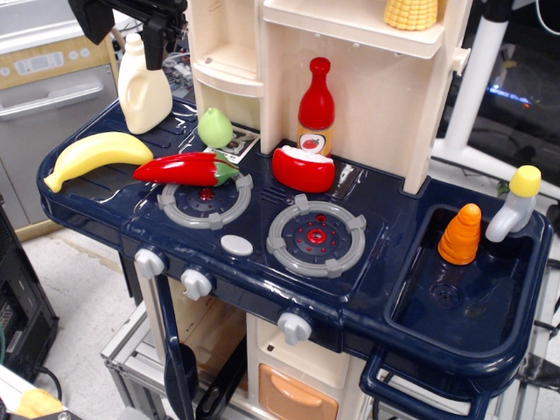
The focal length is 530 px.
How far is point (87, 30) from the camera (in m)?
0.40
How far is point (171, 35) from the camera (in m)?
0.37
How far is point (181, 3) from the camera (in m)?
0.35
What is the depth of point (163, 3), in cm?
34.8
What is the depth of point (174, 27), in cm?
36.3
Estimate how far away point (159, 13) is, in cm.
35.8
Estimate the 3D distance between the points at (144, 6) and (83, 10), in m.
0.05
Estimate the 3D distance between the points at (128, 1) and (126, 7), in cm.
0.4
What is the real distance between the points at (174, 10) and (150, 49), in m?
0.04
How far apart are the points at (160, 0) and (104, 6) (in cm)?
7.7
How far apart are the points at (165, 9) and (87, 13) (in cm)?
7.5
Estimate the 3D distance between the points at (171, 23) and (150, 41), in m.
0.02
